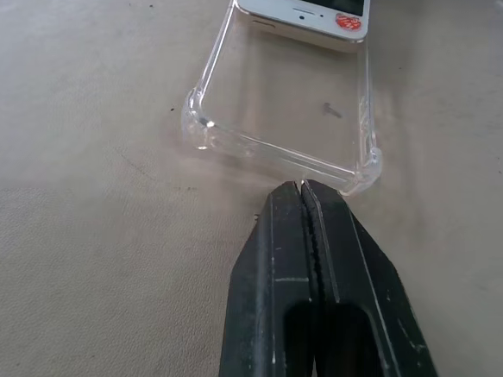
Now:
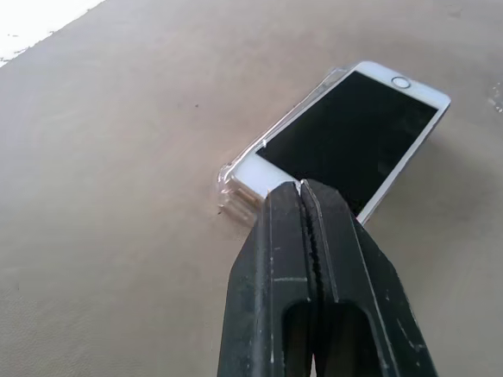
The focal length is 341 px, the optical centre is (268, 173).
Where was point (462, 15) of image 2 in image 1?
out of view
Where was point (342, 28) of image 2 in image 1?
out of view
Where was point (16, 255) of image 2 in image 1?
out of view
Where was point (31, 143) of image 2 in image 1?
out of view
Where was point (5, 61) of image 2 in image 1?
out of view
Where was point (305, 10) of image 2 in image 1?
out of view
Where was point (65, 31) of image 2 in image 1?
out of view
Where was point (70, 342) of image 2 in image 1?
out of view
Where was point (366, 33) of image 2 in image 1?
out of view
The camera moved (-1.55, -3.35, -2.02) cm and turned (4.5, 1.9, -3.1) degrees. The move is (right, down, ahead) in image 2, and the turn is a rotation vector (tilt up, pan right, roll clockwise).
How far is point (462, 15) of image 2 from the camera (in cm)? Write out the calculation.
Same point in image 1: out of view, so can't triangulate
Depth by eye ≈ 30.7 cm
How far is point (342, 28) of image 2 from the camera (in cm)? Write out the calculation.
Same point in image 1: out of view, so can't triangulate
Depth by eye ≈ 24.1 cm
